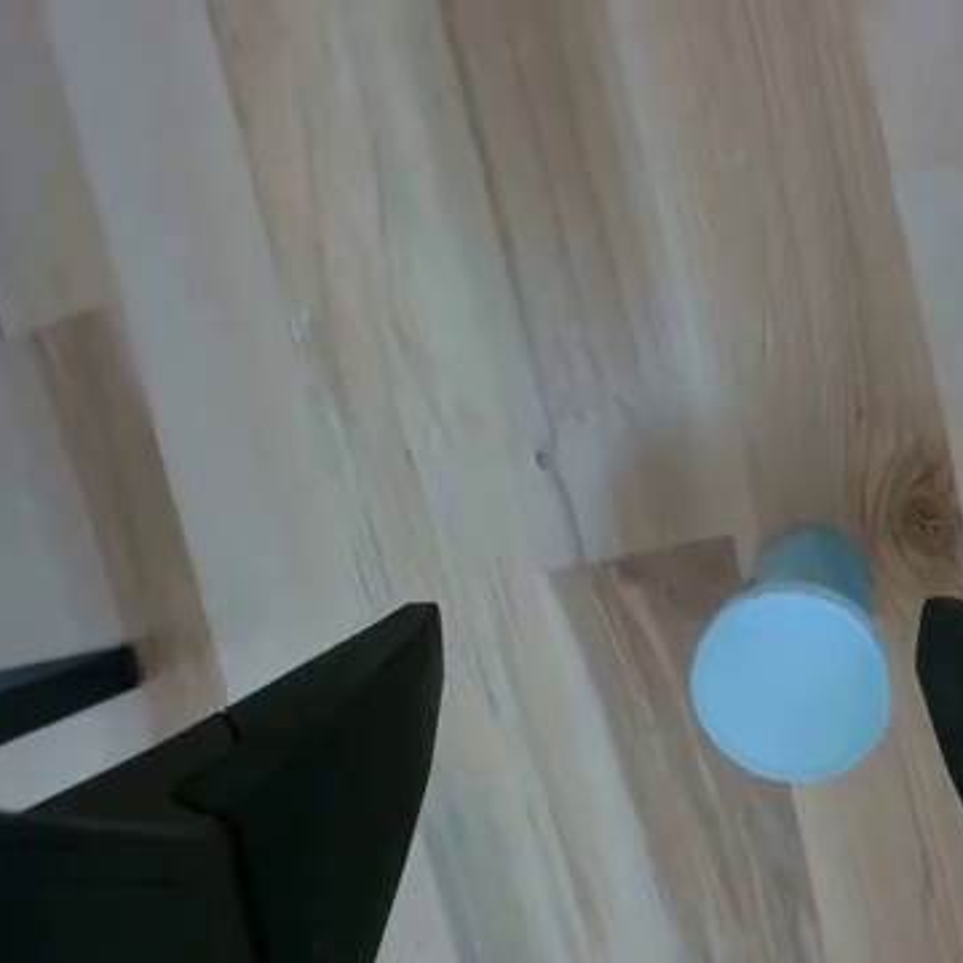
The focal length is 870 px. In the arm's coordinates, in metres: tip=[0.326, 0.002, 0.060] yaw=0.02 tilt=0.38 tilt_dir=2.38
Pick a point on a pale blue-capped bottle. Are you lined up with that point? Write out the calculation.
Pale blue-capped bottle: pixel (790, 680)
Where the gripper would land: (689, 629)
Offset right in the image ≈ 0.014 m
Offset up in the image ≈ -0.006 m
Image right, in the arm's axes = (cos(yaw), sin(yaw)) = (cos(0.02), sin(0.02)) = (1.000, 0.020)
Image up, in the arm's axes = (-sin(yaw), cos(yaw)) = (-0.020, 1.000)
Move = offset right × image right + offset up × image up = 0.014 × (1.000, 0.020) + (-0.006) × (-0.020, 1.000) = (0.014, -0.006) m
Goal = tip + move = (0.326, 0.002) + (0.014, -0.006) = (0.340, -0.004) m
Length of the move = √(0.014² + (-0.006)²) = 0.015 m
Lined up (within 0.02 m)? 0.015 < 0.02, so yes
